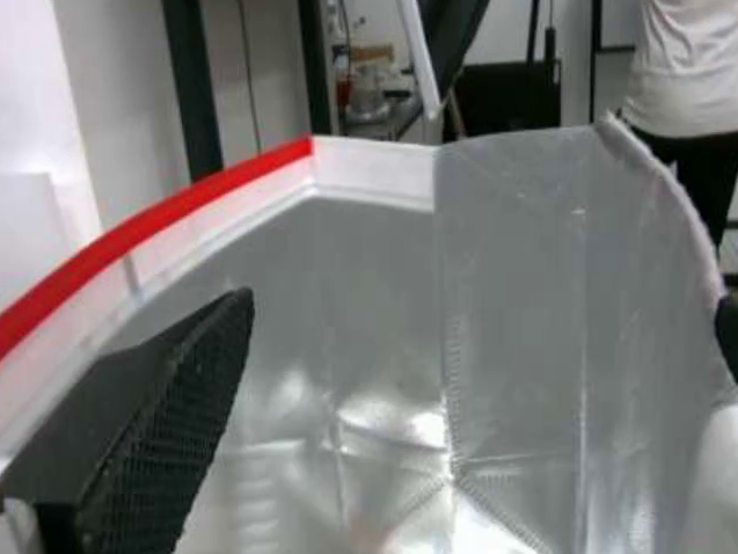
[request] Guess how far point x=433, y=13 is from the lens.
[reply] 110.8 centimetres
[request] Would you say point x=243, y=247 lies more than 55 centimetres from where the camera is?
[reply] no
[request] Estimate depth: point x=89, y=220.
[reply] 79.3 centimetres
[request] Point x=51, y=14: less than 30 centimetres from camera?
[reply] no
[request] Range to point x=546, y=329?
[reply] 34.4 centimetres
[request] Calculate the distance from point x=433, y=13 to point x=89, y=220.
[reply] 67.7 centimetres
